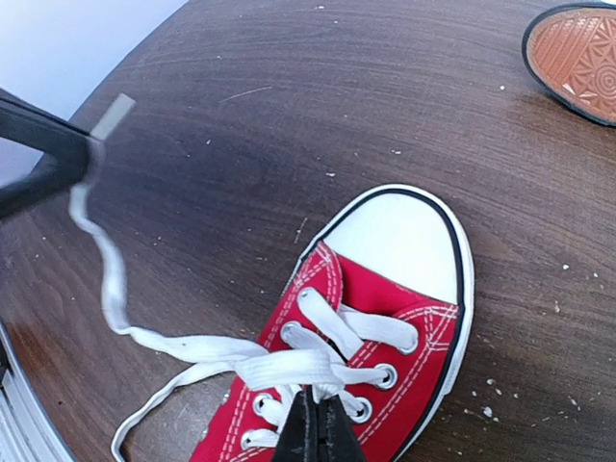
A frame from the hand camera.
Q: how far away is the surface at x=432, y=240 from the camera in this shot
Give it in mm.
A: 130
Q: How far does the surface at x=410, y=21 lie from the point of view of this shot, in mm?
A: 285
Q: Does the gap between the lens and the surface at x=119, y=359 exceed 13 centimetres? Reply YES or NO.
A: YES
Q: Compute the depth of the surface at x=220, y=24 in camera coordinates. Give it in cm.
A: 39.9
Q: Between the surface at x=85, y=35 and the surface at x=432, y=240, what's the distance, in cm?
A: 64.4
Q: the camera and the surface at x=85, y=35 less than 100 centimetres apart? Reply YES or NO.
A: YES
